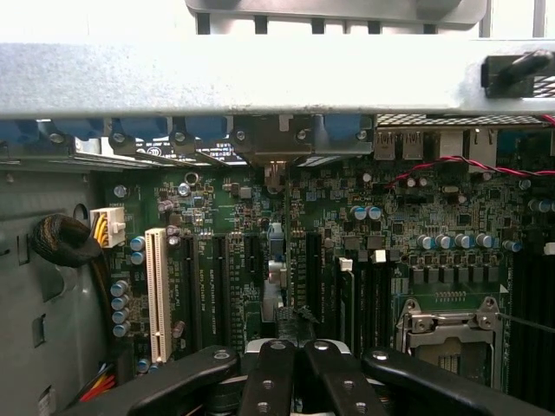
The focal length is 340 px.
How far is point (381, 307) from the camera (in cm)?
23.0
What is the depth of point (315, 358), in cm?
10.0
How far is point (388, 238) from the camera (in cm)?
22.9
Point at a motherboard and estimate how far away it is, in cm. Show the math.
Pixel: (390, 246)
Edges: (121, 245), (512, 263)
Apparent size = sqrt((512 - 121)**2 + (263 - 245)**2) = 391 px
True size ~ 26.6 cm
Depth = focal length * true size / apparent size = 340 * 26.6 / 391 = 23.1 cm
